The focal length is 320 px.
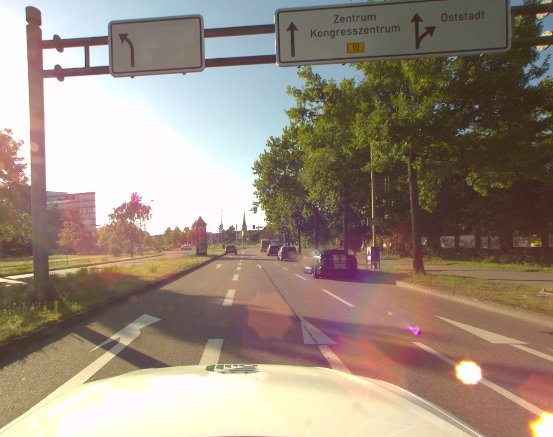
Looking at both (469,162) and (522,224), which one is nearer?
(469,162)

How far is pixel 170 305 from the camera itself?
7.96 meters

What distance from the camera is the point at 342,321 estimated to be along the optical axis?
644cm

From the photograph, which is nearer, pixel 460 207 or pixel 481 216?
pixel 481 216

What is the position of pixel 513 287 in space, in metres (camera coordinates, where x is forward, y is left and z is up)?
(10.35, -6.71, -2.03)

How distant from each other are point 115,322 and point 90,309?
1.06 m

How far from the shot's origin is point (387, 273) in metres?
14.5

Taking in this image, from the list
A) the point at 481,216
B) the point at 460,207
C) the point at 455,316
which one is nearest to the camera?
the point at 455,316

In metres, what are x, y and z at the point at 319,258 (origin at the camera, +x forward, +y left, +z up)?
(13.72, -1.66, -1.68)

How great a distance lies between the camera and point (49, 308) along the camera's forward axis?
5.99 m

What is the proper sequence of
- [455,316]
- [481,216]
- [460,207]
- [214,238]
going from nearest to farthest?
1. [455,316]
2. [481,216]
3. [460,207]
4. [214,238]

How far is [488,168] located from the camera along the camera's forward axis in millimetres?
12715

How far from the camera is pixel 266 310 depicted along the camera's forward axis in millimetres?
7426

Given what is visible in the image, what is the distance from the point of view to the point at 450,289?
9.96 m

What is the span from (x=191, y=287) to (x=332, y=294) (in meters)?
4.94

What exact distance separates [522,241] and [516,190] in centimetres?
322

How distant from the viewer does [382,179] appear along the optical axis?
2095 centimetres

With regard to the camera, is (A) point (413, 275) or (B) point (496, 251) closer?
(A) point (413, 275)

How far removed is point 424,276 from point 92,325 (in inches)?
462

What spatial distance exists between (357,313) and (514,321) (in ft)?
9.30

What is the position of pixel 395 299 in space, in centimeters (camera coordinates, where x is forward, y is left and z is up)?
(920, -315, -220)

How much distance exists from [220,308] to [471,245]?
20395mm

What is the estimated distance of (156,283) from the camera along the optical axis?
11.6 m
